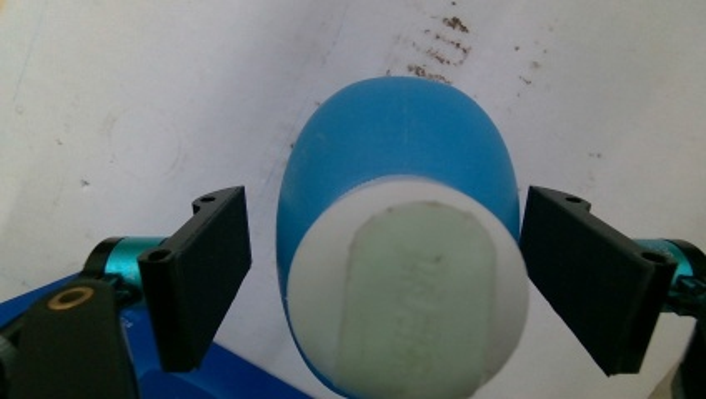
Depth-wise, of the spot at pixel (12, 281) and the spot at pixel (618, 162), the nearer is the spot at pixel (618, 162).
The distance from the camera to the spot at pixel (147, 90) is 0.238 metres.
The vector from the spot at pixel (2, 201) to the spot at pixel (242, 353) has a length of 0.203 metres.
